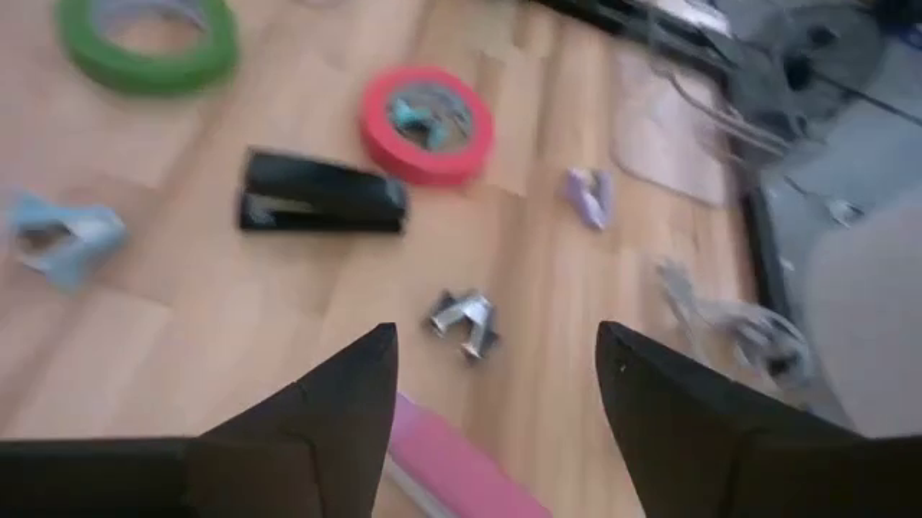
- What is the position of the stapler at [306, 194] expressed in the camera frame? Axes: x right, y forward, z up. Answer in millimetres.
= [-101, 310, 44]
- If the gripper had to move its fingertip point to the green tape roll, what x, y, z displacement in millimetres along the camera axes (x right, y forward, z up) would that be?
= [-249, 230, 157]
